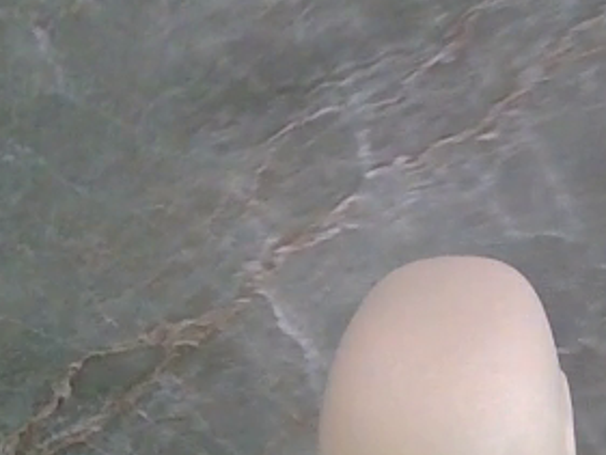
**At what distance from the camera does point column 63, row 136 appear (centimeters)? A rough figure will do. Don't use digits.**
sixteen centimetres

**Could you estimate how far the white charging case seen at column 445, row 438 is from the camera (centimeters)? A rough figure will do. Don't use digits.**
six centimetres

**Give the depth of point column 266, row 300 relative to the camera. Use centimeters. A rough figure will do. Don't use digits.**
sixteen centimetres

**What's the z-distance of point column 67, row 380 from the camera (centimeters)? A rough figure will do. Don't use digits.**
fifteen centimetres

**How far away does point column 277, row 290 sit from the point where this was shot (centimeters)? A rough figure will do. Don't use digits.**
sixteen centimetres

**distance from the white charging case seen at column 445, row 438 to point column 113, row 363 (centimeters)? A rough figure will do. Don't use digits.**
ten centimetres

